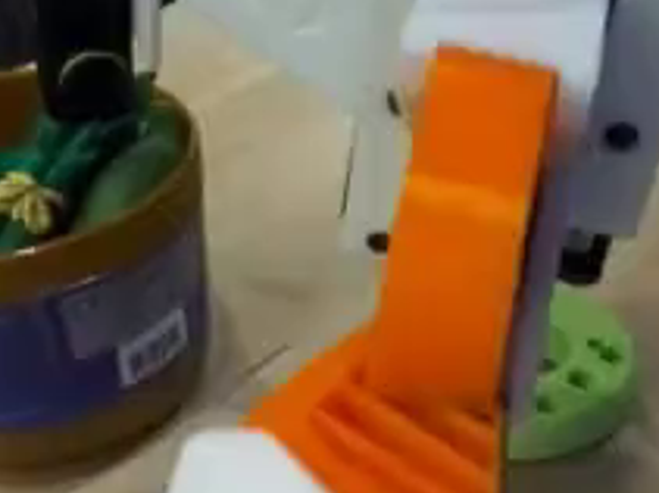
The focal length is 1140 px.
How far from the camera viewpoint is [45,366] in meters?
0.39

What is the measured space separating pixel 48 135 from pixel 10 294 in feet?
0.20

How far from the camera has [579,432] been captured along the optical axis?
394mm

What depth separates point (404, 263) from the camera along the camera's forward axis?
161 mm

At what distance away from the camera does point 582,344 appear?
421 mm

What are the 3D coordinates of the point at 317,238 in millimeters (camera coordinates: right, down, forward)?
(-5, -3, 539)

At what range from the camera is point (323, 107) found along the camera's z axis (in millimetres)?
652

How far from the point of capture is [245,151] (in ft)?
2.02

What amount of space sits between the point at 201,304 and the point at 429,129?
0.897 ft

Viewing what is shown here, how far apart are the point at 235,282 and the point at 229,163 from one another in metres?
0.11

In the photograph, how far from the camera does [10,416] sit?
39.6cm

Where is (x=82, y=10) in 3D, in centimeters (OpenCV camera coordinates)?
(-7.0, -6.8, 34.8)

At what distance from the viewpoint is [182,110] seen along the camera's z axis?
415 mm

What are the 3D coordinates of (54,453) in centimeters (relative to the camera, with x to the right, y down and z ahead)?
(-9.5, 7.3, 41.0)

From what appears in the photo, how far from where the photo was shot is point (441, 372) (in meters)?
0.16
